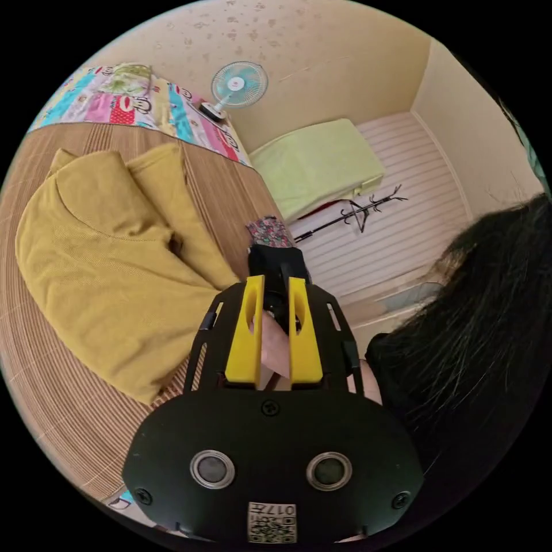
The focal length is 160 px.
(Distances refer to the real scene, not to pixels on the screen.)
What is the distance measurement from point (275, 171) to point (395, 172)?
195.5 centimetres

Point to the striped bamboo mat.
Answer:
(51,397)

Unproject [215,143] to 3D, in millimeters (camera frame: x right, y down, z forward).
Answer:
(-405, -890, 760)

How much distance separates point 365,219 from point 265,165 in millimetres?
1722

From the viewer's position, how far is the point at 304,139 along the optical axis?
1745 mm

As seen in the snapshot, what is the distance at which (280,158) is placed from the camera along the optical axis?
1883 mm

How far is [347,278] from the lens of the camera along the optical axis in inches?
105.90

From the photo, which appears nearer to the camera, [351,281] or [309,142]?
[309,142]

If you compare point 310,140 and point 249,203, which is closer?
point 249,203

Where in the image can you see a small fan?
(238, 84)

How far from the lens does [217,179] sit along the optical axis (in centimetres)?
66.5

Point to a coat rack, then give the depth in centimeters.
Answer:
(357,212), 219.1 centimeters

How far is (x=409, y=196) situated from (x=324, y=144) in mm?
1584

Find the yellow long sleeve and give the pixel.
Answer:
(108, 258)

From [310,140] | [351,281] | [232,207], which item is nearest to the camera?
[232,207]

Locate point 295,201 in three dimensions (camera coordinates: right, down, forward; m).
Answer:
(0.227, -1.098, 2.035)

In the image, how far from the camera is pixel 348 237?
2.434 meters

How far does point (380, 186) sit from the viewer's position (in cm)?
199.1

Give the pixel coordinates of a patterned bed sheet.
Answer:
(115, 104)

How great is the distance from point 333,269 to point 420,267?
5.204 ft

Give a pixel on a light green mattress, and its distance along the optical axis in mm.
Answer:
(315, 163), 1831 mm

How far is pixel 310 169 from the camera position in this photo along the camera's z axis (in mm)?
1865

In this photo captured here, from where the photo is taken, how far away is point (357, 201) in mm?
2174
